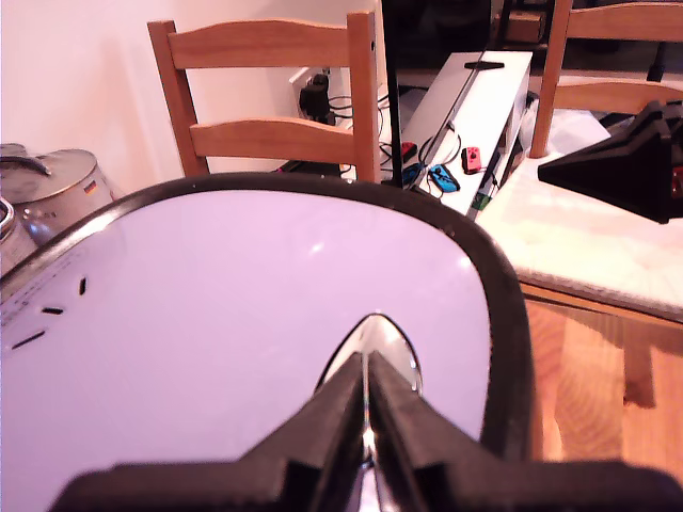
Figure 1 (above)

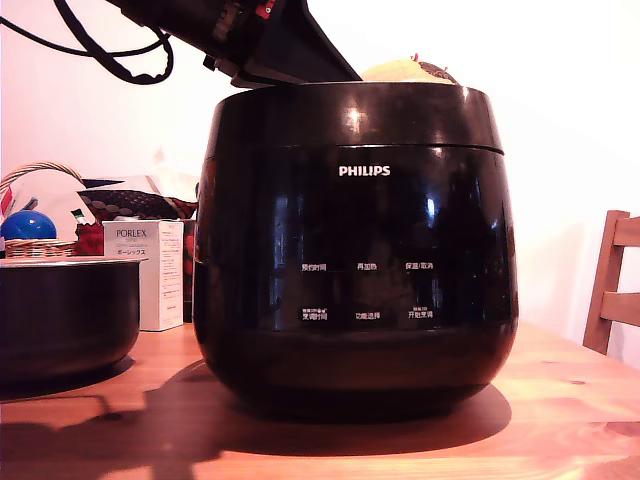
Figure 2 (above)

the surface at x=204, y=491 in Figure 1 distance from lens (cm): 5.5
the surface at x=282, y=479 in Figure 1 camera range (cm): 5.6
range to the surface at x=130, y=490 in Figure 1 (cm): 5.5
